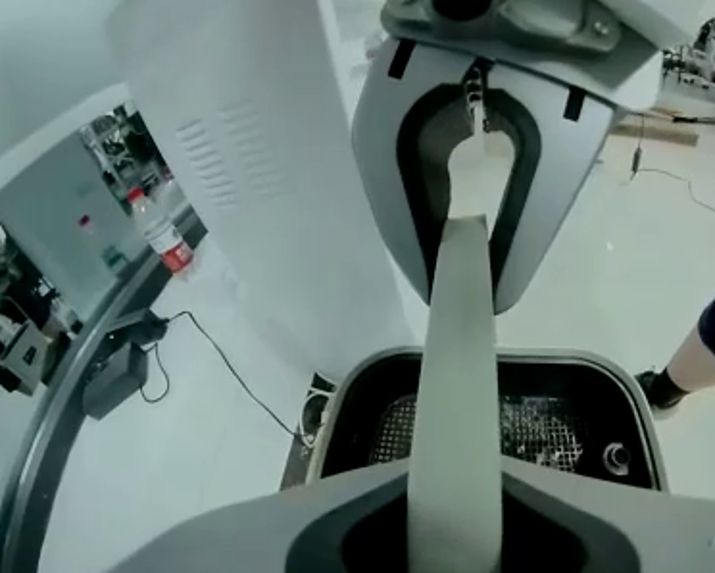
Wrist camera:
what's the gap in depth from the spot at <517, 87> to the spot at <698, 193>
0.719 m
Please report the distance between the lens and the spot at <202, 304>.
0.544 m
As seen in the photo, which lies farther from the camera: the spot at <648, 314> or the spot at <187, 375>?
the spot at <648, 314>
